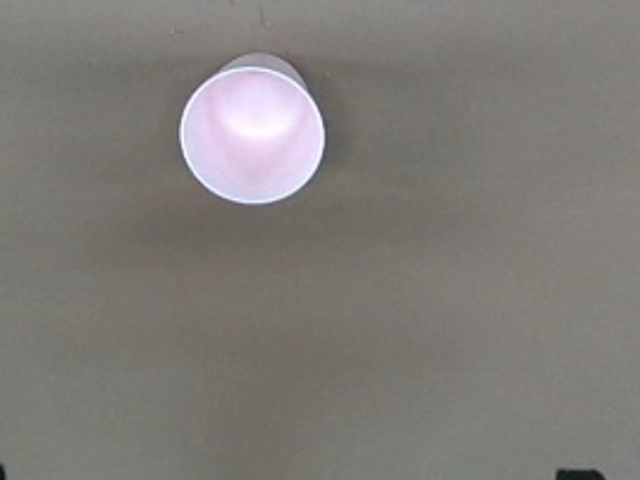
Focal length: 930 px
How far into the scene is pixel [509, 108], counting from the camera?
Around 573 millimetres

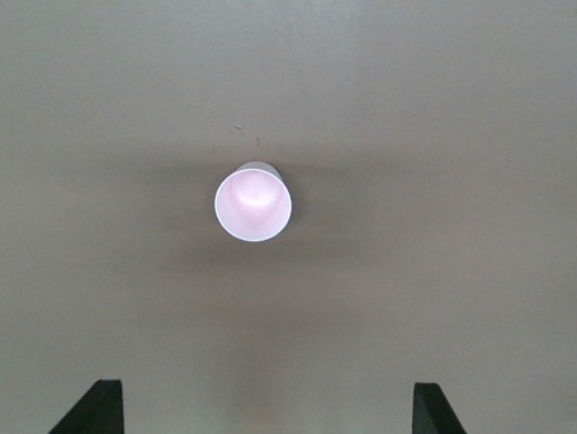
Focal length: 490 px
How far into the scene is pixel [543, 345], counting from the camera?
Around 653 millimetres

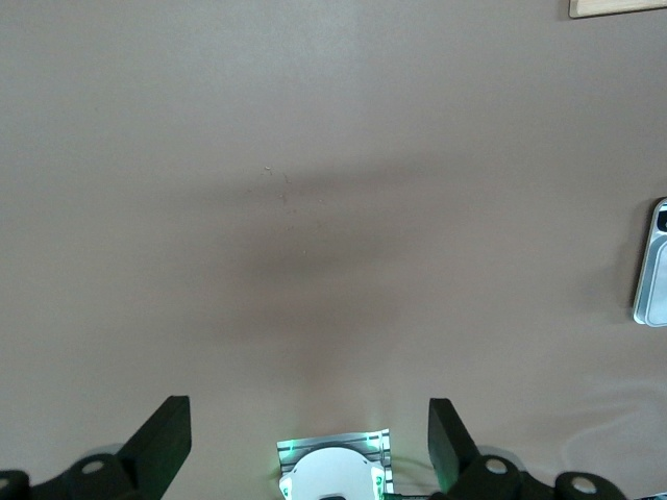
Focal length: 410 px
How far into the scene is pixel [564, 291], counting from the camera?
Around 616 millimetres

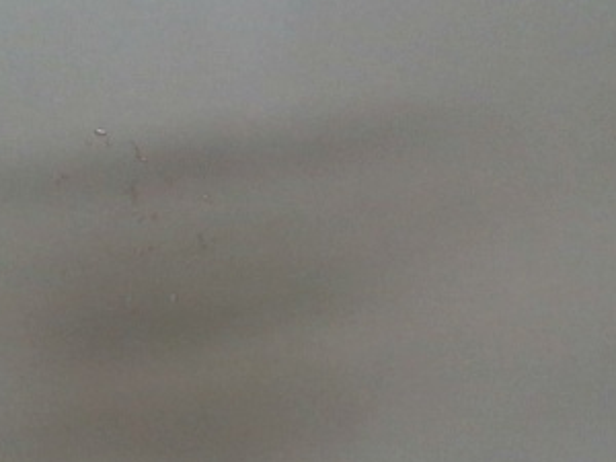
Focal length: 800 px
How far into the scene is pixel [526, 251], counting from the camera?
Around 585 millimetres

